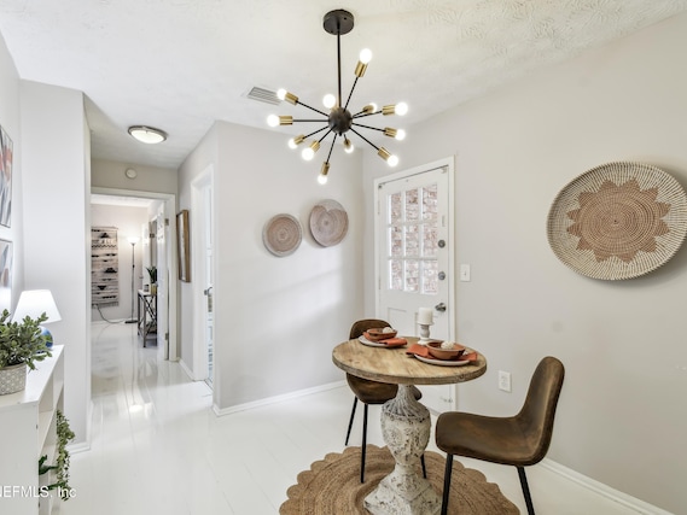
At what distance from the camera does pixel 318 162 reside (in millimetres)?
3385

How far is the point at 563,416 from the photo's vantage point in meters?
2.15

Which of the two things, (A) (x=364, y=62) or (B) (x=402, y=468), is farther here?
(B) (x=402, y=468)

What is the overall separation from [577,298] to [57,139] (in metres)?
3.44

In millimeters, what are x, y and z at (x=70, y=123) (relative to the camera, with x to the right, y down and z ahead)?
(-1850, -908, 2266)

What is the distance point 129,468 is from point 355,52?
113 inches

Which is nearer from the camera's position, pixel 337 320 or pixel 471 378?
pixel 471 378

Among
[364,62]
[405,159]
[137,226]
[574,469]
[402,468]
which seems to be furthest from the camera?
[137,226]

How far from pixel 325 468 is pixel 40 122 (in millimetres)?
2883

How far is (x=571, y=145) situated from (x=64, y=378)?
3.48m

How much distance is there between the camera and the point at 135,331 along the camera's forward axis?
6.22 meters

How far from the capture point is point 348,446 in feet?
7.79

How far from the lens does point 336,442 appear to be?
96.2 inches

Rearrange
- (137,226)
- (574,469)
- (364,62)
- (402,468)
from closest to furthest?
(364,62), (402,468), (574,469), (137,226)

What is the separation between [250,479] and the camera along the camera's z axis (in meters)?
2.03

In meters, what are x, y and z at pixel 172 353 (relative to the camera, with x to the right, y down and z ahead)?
(-2.19, 1.23, 4.31)

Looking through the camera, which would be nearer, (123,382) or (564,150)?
(564,150)

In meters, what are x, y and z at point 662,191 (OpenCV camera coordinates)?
(1.54, -0.32, 1.73)

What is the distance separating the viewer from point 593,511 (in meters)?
1.83

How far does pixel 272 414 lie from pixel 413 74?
9.14 feet

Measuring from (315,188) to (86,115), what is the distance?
1961 millimetres

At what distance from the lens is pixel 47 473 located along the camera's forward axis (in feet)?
5.05

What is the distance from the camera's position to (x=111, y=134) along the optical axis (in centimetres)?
309
